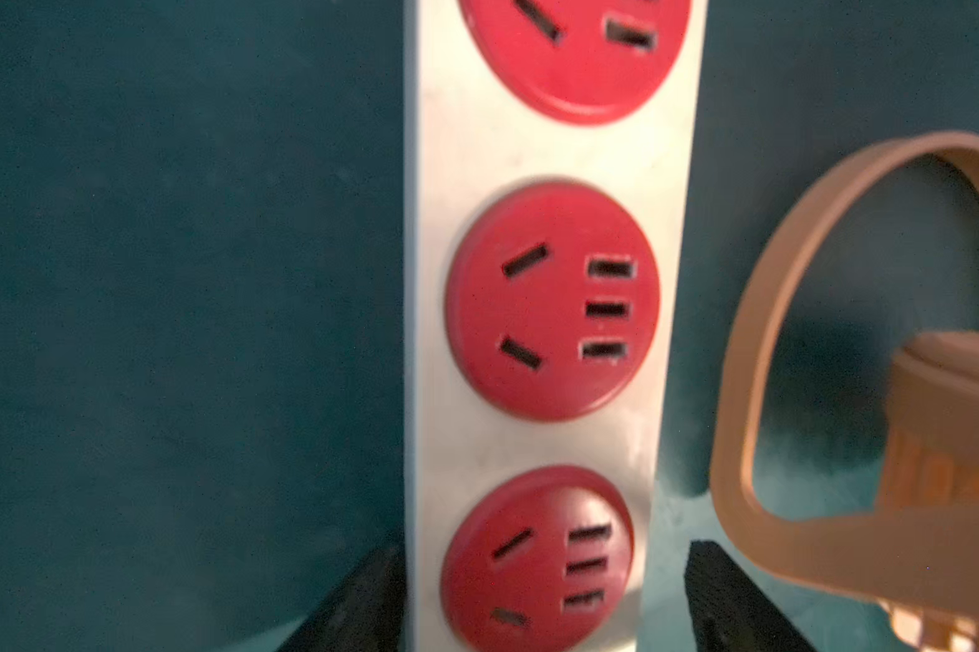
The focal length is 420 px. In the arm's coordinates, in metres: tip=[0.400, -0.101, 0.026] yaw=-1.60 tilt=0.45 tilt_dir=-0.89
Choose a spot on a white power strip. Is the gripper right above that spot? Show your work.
White power strip: at (481, 145)
Where the gripper would land: (549, 531)
Offset right in the picture ≈ -0.015 m
Offset up in the picture ≈ 0.077 m
Picture right, in the arm's axes = (cos(yaw), sin(yaw)) = (cos(-1.60), sin(-1.60)) = (-0.029, -1.000)
Picture up, in the arm's axes = (-sin(yaw), cos(yaw)) = (1.000, -0.029)
Move = offset right × picture right + offset up × picture up = -0.015 × (-0.029, -1.000) + 0.077 × (1.000, -0.029) = (0.077, 0.013) m
New position = tip + move = (0.400, -0.101) + (0.077, 0.013) = (0.477, -0.088) m
Distance to move = √(0.077² + 0.013²) = 0.078 m
Lined up (within 0.02 m)? 0.078 ≥ 0.02, so no
